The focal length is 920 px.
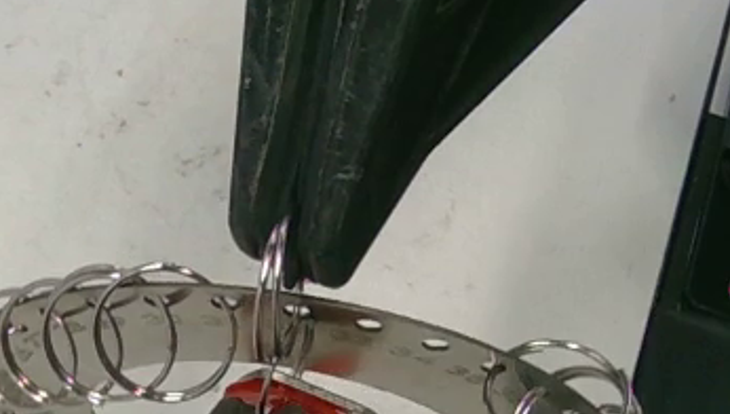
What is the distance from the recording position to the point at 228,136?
542 mm

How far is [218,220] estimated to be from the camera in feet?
1.66

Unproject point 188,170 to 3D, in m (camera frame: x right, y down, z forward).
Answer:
(-0.102, -0.020, 0.525)

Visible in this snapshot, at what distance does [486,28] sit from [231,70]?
0.44 meters

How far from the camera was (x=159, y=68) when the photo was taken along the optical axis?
22.38 inches

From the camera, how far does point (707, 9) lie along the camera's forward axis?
638mm

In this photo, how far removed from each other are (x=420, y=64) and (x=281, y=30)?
0.02 meters

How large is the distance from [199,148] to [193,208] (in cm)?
4.3

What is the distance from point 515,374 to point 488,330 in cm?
31.1

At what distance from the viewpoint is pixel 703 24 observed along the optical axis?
63.0cm

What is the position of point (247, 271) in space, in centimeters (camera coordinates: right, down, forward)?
(-6.4, 3.5, 48.9)

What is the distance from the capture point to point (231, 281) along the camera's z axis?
0.48m

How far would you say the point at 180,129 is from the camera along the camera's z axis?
1.777 ft

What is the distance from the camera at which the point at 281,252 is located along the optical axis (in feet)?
0.43

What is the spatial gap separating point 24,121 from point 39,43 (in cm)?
6.3

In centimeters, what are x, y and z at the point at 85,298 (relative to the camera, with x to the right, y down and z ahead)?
(-5.0, 1.6, 16.0)

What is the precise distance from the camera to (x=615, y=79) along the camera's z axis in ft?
1.95
